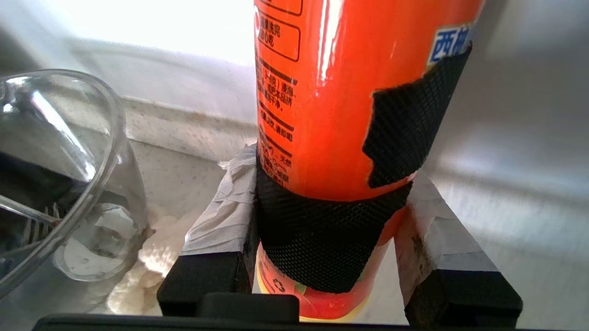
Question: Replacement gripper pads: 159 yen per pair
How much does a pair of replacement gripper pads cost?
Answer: A pair costs 159 yen.

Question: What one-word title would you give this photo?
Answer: Grip

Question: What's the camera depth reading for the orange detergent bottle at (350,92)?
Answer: 6.8 centimeters

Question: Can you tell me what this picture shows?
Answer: A gripper with tape-wrapped fingers holds an orange container patched with black textured material, next to a clear cup on a pale surface.

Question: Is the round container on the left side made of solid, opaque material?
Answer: No, it's see-through.

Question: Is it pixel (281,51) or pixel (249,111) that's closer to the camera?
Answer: pixel (281,51)

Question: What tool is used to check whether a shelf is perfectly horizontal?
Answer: A spirit level

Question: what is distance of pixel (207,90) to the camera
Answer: 21.6 centimeters

